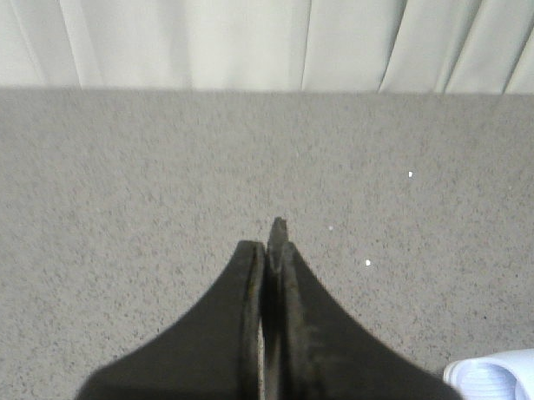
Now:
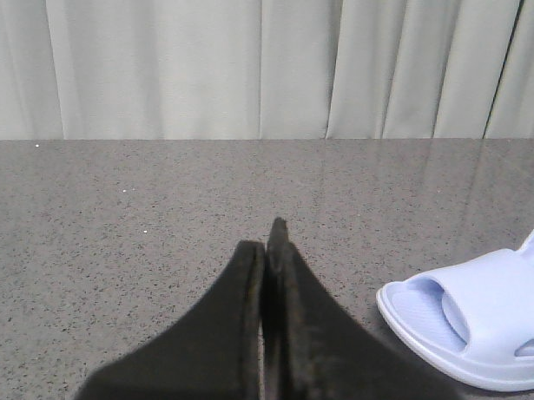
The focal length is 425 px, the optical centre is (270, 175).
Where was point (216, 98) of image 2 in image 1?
[254, 43]
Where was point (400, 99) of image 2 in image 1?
[477, 47]
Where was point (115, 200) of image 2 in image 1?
[146, 189]
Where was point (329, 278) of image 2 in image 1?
[388, 325]
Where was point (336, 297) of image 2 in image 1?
hidden
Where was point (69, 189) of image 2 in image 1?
[93, 171]
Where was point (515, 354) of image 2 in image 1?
out of view
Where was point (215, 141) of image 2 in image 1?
[251, 93]
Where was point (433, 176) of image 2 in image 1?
[505, 159]
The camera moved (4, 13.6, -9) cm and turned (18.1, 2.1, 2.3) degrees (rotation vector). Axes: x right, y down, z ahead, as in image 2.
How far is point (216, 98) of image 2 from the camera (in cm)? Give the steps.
Same point in image 1: (254, 43)
Lens distortion: small
Without the rotation = (254, 43) rotated by (-18.1, -2.1, -2.3) degrees = (237, 182)
Disparity in y = 182 - 98 = 84 px
Pixels from centre = 182 - 175 = 7 px
Depth = (focal length * move down - pixels from centre * move ahead) / disparity = (425 * 13.6 - 7 * (-9)) / 84 = (5780 - (-63)) / 84 = 5843 / 84 = 69.6 cm
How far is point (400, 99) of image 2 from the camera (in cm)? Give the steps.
Same point in image 1: (477, 47)
Lens distortion: small
Without the rotation = (477, 47) rotated by (-18.1, -2.1, -2.3) degrees = (447, 179)
Disparity in y = 179 - 99 = 80 px
Pixels from centre = 179 - 175 = 4 px
Depth = (focal length * move down - pixels from centre * move ahead) / disparity = (425 * 13.6 - 4 * (-9)) / 80 = (5780 - (-36)) / 80 = 5816 / 80 = 72.7 cm
